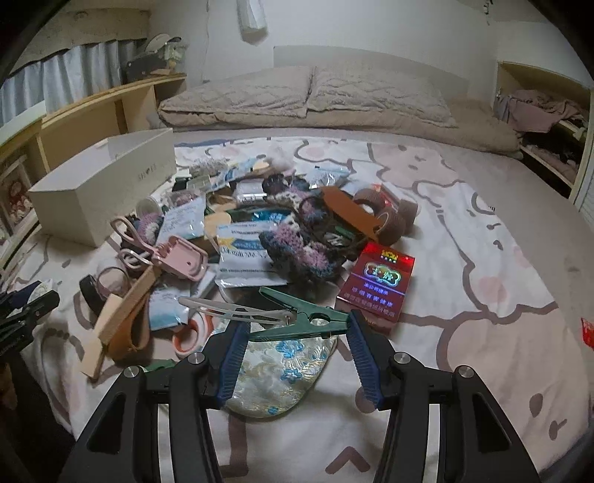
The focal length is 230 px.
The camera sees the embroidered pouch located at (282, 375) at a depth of 15.2 centimeters.
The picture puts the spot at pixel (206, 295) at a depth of 20.9 centimeters.
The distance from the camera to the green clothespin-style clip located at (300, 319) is 11.6 centimeters.
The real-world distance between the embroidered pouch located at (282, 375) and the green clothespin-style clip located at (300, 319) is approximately 6.7 centimeters.
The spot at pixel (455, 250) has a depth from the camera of 25.7 centimeters.
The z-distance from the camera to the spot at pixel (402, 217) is 26.0 centimeters.
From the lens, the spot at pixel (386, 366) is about 7.2 centimeters away.
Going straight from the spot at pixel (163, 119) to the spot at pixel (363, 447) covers 125.5 centimeters.
